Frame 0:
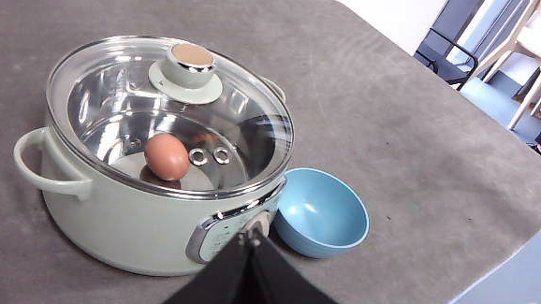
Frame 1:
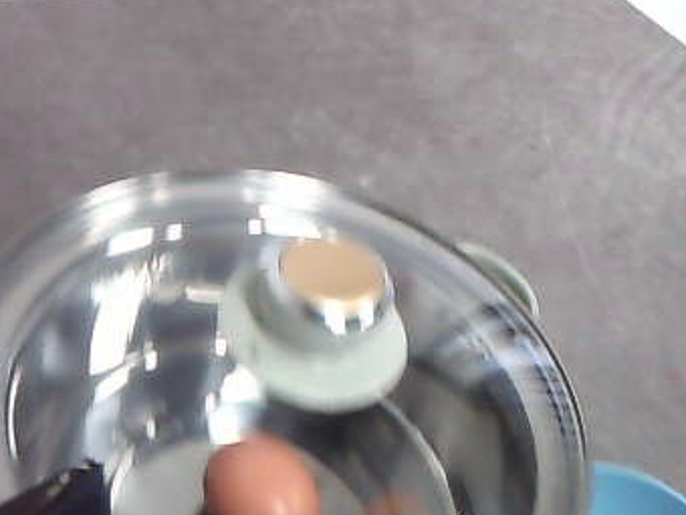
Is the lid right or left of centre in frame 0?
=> Left
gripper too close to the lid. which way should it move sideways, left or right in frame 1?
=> Right
